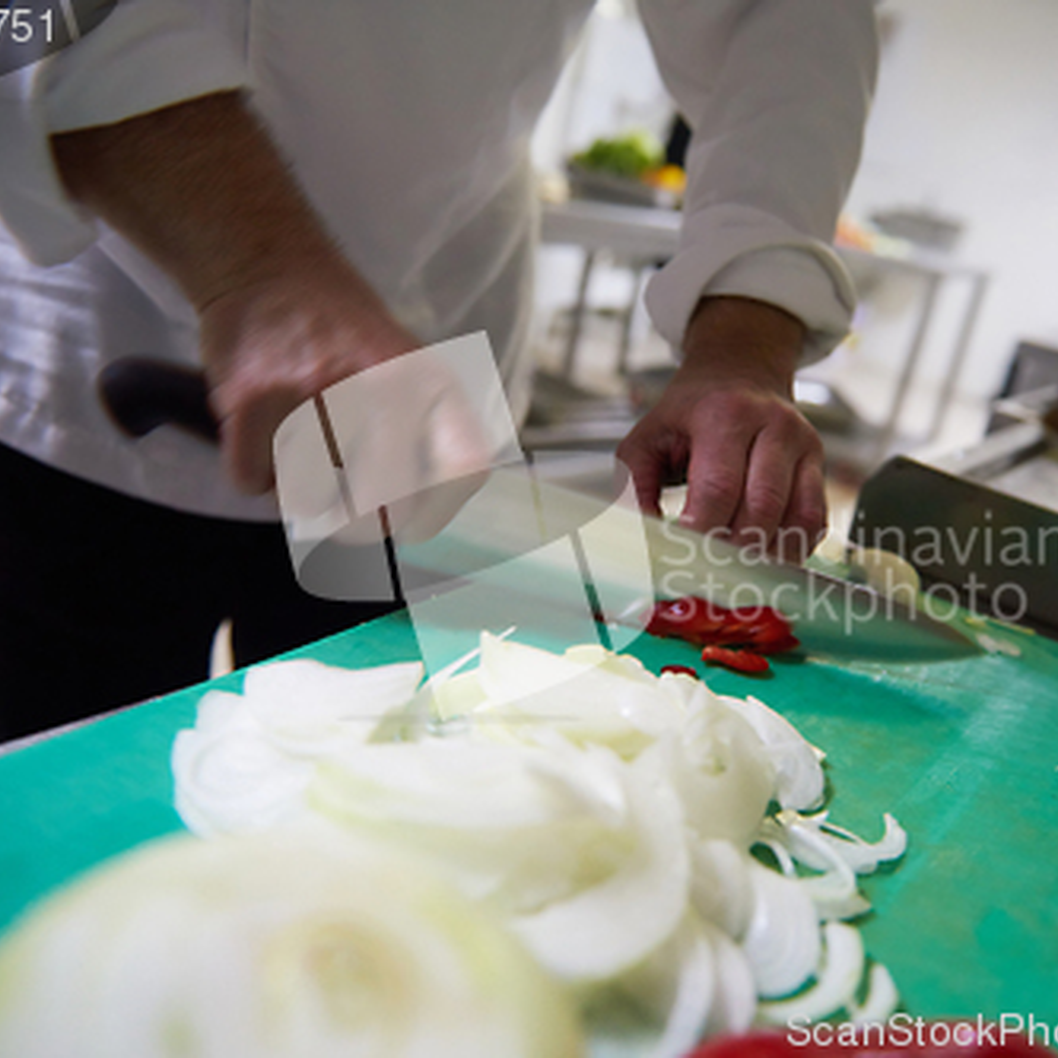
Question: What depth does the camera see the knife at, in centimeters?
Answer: 46.8 cm

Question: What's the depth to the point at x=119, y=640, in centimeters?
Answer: 49.5 cm

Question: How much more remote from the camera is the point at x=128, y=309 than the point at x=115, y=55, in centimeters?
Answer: 14.0 cm

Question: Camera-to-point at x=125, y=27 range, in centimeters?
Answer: 33.4 cm

